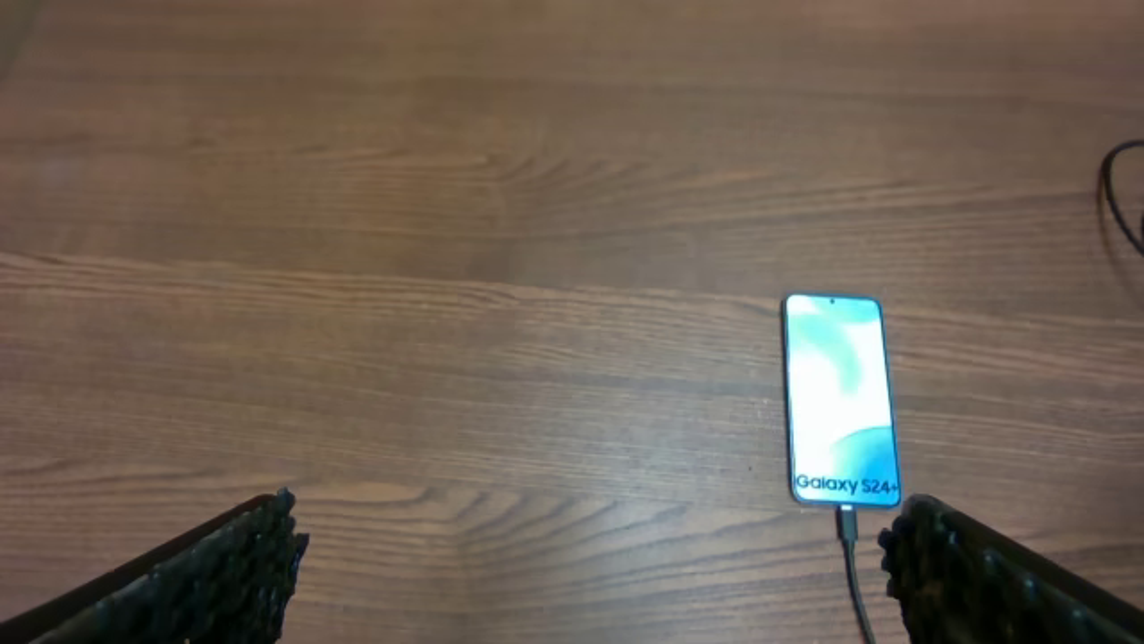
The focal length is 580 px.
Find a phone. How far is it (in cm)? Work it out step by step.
Position in the image: (837, 398)
Edge pixels: (835, 295), (847, 511)
Size in pixels = sqrt((847 - 835)^2 + (511 - 295)^2) = 216 px
True size: about 16.2 cm
Depth = focal length * true size / size in pixels = 580 * 16.2 / 216 = 43.5 cm
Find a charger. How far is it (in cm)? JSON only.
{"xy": [848, 525], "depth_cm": 40.2}
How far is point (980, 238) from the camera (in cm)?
48.1
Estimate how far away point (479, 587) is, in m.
0.39
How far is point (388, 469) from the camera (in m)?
0.42
